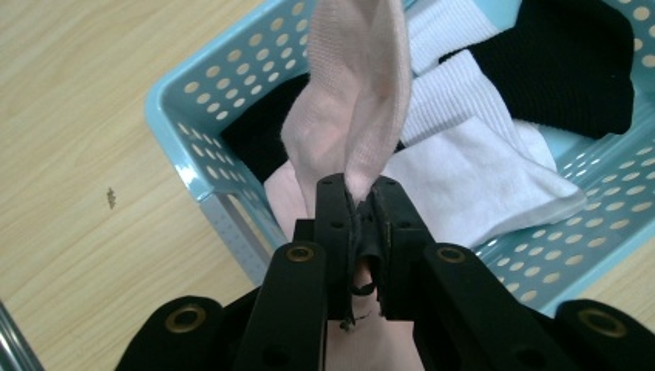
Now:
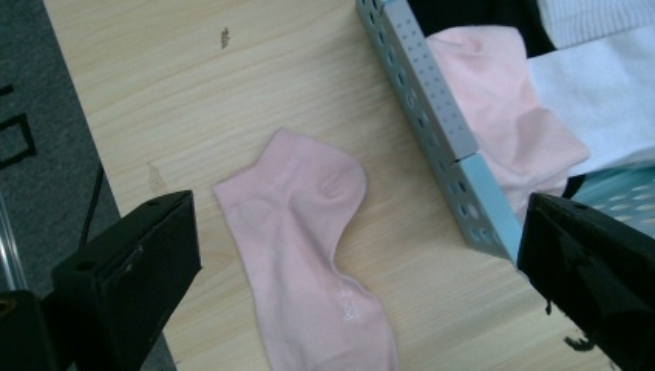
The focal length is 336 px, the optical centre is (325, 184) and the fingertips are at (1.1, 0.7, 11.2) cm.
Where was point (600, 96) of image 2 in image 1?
[450, 185]
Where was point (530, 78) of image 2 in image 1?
[389, 176]
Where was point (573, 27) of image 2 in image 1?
[418, 117]
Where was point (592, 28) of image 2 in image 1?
[433, 117]
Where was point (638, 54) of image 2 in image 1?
[472, 144]
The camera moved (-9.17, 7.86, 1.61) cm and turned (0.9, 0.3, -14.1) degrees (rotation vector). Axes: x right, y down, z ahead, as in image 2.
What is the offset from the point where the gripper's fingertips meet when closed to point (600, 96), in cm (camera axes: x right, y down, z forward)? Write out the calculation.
Match in image 1: (450, 185)
Lens distortion: small
Corrected for the turn = (450, 185) rotated by (-0.9, -0.3, 14.1) degrees = (443, 220)
Disparity in x = 443 - 600 = -157 px
Pixels from centre = 443 - 325 = 118 px
Depth = (focal length × move right - pixels from centre × move ahead) / disparity = (336 × (-9.17) - 118 × 1.61) / (-157) = (-3081.12 - 189.98) / (-157) = -3271.1 / (-157) = 20.8 cm
Right of the camera ≈ 17.2 cm
Down from the camera ≈ -5.5 cm
From the fingertips = (right, down, depth) - fingertips = (17.2, -5.5, 20.8) - (1.1, 0.7, 11.2) = (16.1, -6.2, 9.6) cm
Between the fingers? no
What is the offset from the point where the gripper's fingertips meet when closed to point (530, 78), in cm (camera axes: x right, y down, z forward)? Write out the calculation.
Match in image 1: (389, 176)
Lens distortion: small
Corrected for the turn = (389, 176) rotated by (-0.9, -0.3, 14.1) degrees = (387, 197)
Disparity in x = 387 - 530 = -143 px
Pixels from centre = 387 - 325 = 62 px
Depth = (focal length × move right - pixels from centre × move ahead) / disparity = (336 × (-9.17) - 62 × 1.61) / (-143) = (-3081.12 - 99.82) / (-143) = -3180.94 / (-143) = 22.2 cm
Right of the camera ≈ 13.7 cm
Down from the camera ≈ -7.1 cm
From the fingertips = (right, down, depth) - fingertips = (13.7, -7.1, 22.2) - (1.1, 0.7, 11.2) = (12.6, -7.8, 11.0) cm
Between the fingers? no
